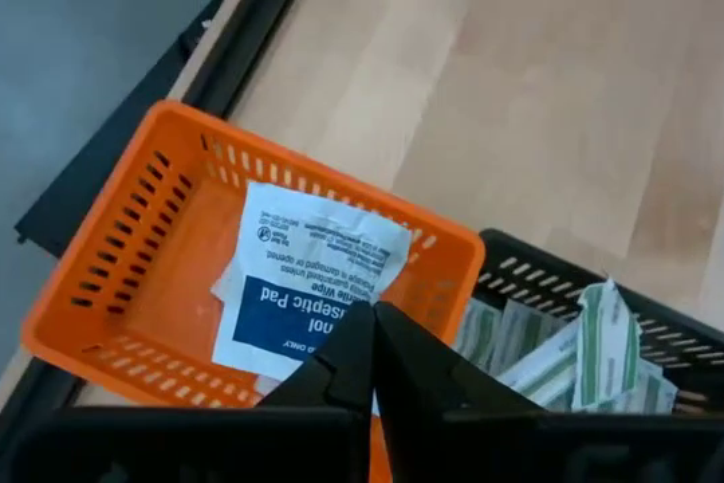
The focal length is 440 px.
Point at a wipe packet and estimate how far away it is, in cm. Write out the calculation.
Pixel: (321, 255)
Endpoints: (276, 379), (332, 201)
Apparent size = √((332 - 276)² + (379 - 201)²) = 187 px
Actual size ≈ 5.7 cm
Depth = focal length · actual size / apparent size = 440 · 5.7 / 187 = 13.4 cm
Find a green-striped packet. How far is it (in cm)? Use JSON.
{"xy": [606, 341], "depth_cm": 18.8}
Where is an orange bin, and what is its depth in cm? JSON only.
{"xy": [121, 322], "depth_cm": 20.7}
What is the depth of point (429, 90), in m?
0.25
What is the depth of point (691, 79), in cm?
27.2
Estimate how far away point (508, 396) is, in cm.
6.1
